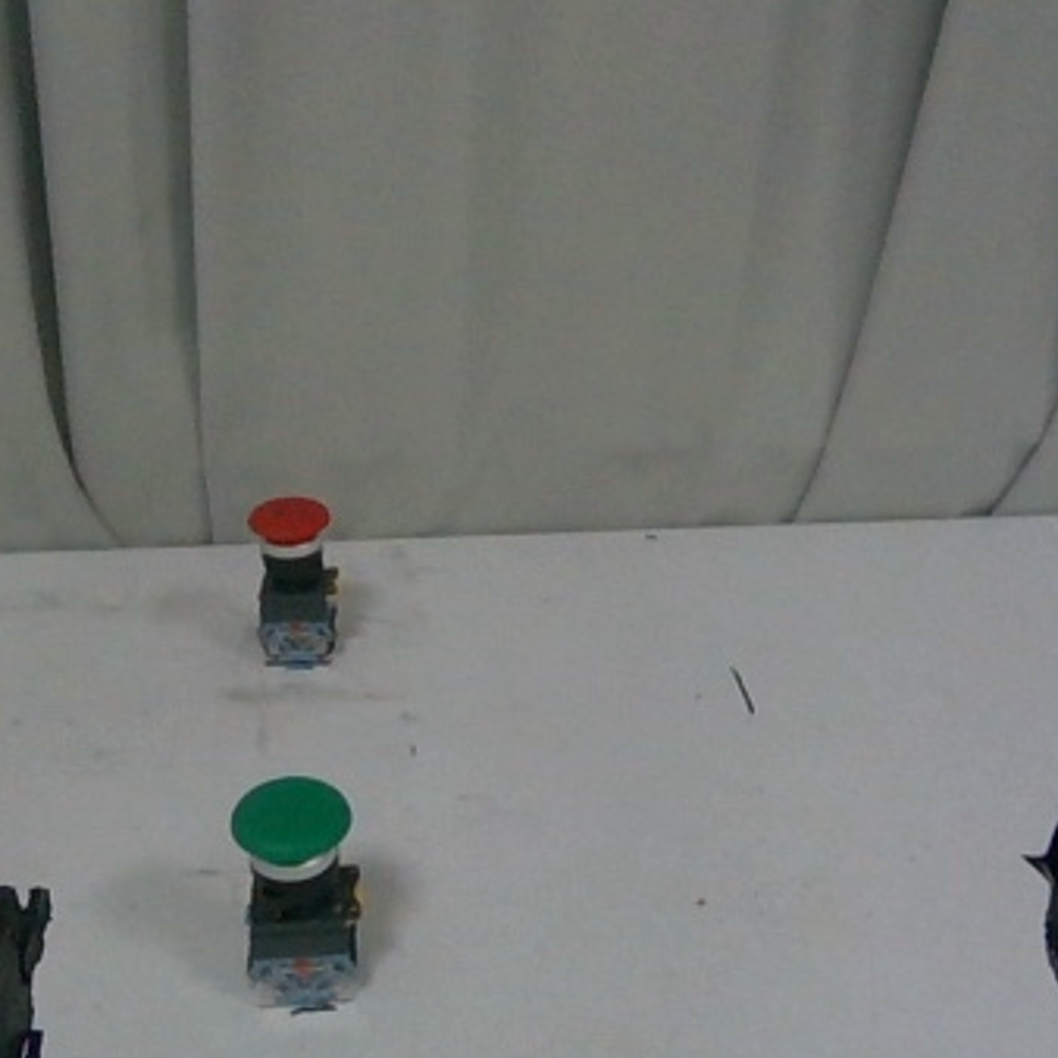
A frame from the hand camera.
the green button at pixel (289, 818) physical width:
3.5 cm
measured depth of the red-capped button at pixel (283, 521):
58.1 cm
